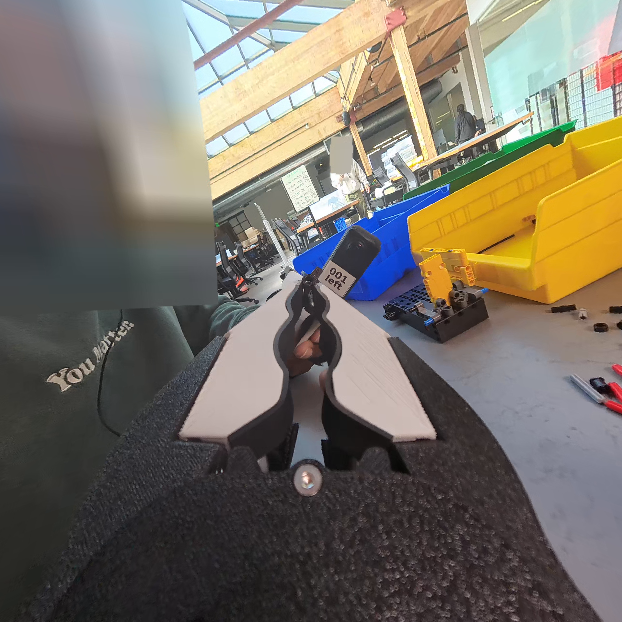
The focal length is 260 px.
<question>Say the depth of the spot at (x=513, y=61).</question>
<answer>4.17 m</answer>
<question>Next: the spot at (x=365, y=177) or the spot at (x=445, y=0), which is closer to the camera?</question>
<answer>the spot at (x=365, y=177)</answer>
<question>I'd like to know which is nearer the camera: the spot at (x=472, y=141) or the spot at (x=550, y=247).</question>
<answer>the spot at (x=550, y=247)</answer>
<question>How much distance lies between the spot at (x=365, y=177) and the spot at (x=579, y=340), point to point?</question>
<answer>3.67 m</answer>
<question>Less than 0.16 m from the camera: is that where the spot at (x=579, y=340) is?</question>
<answer>nope</answer>
